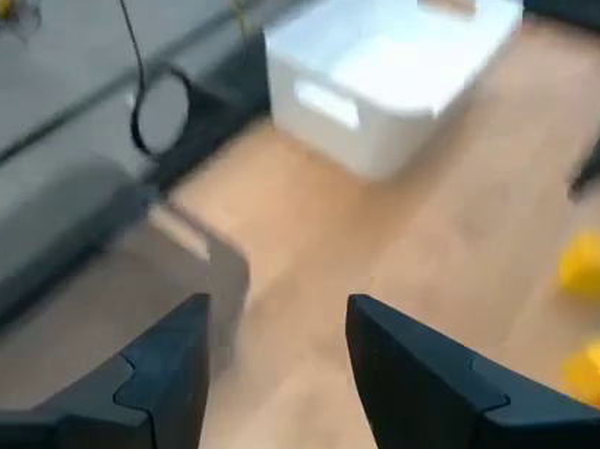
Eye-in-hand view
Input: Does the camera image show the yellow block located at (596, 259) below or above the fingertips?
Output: In the camera image, the yellow block located at (596, 259) is above the fingertips.
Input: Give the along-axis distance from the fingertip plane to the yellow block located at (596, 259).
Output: 18.2 cm.
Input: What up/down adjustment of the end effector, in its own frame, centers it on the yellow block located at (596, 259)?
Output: Move 5.8 cm down.
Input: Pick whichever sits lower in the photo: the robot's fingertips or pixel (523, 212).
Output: In the photo, the robot's fingertips appear lower than pixel (523, 212).
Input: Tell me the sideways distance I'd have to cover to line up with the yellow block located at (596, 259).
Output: Approximately 22.1 cm right.
